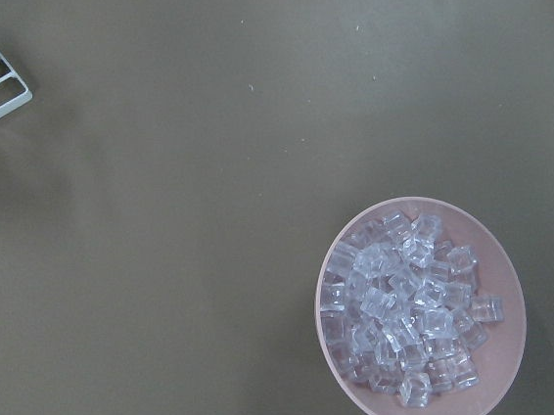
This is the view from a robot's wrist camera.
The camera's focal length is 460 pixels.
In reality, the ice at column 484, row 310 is 32 millimetres wide.
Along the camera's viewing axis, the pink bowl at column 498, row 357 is 432 millimetres out.
